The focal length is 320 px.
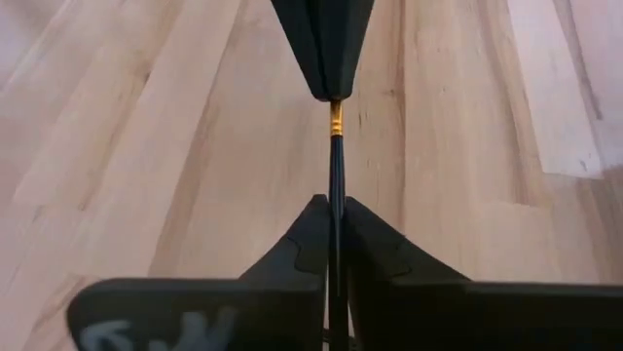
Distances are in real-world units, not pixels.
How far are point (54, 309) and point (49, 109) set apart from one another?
5.15 inches

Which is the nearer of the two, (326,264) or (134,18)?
(326,264)

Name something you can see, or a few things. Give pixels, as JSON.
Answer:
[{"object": "thin dark brush", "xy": [334, 155]}]

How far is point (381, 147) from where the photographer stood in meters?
0.208

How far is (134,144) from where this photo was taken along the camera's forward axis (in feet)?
0.657

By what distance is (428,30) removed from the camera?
258mm

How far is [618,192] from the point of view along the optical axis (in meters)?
0.203

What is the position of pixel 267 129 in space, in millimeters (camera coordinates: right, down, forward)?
(-28, -32, 210)

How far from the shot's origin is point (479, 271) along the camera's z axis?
17.7 cm

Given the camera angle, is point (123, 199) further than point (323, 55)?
Yes

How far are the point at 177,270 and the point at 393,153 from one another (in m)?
0.147

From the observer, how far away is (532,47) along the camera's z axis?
25.6cm

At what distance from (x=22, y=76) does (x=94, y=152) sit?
8.9cm

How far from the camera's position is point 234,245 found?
17.7 centimetres

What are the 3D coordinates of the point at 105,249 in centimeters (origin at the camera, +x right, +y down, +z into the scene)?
(-11.2, 4.0, 17.2)

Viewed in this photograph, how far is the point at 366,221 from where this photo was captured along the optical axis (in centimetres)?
8.5

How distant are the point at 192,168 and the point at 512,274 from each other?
0.651 feet

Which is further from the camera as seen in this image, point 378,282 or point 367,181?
point 367,181
